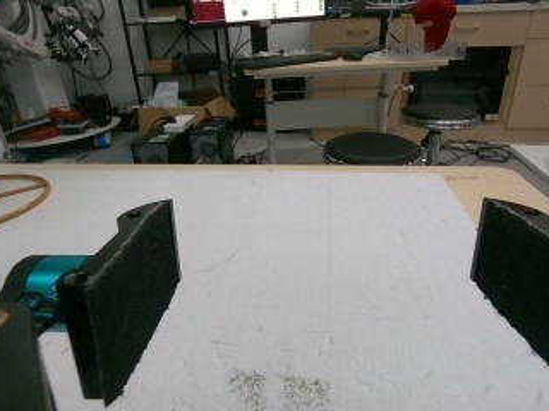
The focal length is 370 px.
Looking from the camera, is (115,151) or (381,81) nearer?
(381,81)

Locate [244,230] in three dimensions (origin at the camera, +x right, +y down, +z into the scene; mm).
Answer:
(-26, 22, 324)

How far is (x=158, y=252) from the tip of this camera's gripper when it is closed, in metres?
0.05

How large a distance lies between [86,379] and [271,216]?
0.28m

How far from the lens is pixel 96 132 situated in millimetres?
2611

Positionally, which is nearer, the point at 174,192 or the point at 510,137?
the point at 174,192

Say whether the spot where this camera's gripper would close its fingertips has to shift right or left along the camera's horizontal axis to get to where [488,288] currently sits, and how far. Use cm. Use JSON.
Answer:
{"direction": "right", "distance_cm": 4.5}

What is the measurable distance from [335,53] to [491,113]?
1.48 metres

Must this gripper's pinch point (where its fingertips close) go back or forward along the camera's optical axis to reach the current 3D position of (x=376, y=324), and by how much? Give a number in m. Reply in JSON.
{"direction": "forward", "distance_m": 0.105}

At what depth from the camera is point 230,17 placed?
5.353 ft

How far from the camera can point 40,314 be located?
66mm

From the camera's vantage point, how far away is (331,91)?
2414 mm

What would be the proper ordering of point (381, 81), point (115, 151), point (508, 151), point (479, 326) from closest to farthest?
point (479, 326)
point (381, 81)
point (508, 151)
point (115, 151)

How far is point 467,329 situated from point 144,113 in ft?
8.60

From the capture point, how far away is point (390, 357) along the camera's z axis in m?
0.20

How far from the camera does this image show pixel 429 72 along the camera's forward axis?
2395 mm

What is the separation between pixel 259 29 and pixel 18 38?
1714 millimetres

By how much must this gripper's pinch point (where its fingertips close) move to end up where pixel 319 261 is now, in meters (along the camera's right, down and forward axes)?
(0.021, 0.033, 0.165)

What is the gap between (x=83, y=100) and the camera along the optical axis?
2899 millimetres

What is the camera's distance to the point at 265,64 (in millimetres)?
1404

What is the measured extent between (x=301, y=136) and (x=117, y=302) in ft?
8.98

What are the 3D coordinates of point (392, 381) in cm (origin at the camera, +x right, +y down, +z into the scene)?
(5.8, 8.7, 18.2)

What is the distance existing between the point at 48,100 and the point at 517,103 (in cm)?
317.1

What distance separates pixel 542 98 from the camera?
2.30 metres

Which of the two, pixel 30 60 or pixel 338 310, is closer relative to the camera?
pixel 338 310

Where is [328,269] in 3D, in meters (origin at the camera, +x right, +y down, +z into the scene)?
(0.039, 0.046, 0.267)

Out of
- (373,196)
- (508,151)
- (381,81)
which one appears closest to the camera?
(373,196)
